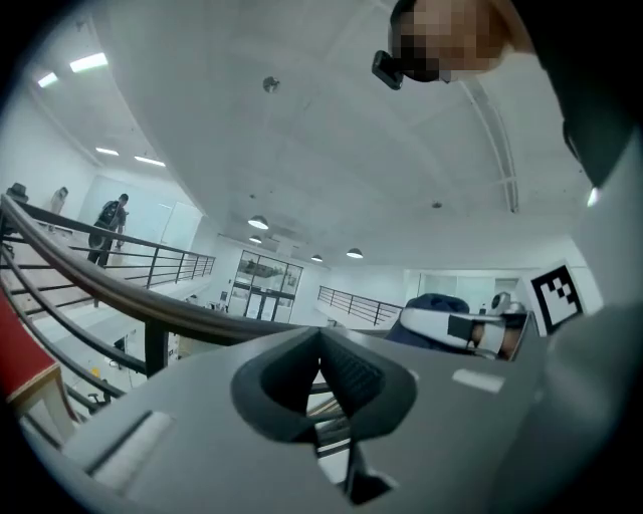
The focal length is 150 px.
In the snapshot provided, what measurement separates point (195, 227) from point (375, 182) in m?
4.568

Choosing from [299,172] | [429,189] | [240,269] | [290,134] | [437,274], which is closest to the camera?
[290,134]

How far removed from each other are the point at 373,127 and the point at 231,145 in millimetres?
2715

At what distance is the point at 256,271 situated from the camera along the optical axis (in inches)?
270.02

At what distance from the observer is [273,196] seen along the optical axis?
4.150m

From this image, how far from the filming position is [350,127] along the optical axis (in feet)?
5.990

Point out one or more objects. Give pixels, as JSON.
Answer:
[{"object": "handrail", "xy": [152, 302]}]

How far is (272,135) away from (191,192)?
1783mm

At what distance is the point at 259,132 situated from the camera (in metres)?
2.127

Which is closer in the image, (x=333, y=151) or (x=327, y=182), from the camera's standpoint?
(x=333, y=151)

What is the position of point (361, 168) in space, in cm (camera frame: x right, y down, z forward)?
(76.3, -163.3, 254.5)

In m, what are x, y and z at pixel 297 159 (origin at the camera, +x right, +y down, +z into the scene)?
(-0.433, -1.892, 2.659)

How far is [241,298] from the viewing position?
6.438m

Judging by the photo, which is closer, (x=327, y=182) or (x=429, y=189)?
(x=429, y=189)

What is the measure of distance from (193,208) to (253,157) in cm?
230.1

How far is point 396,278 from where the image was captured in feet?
15.430

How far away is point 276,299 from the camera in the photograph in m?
7.370

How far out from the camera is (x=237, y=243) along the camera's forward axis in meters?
6.215
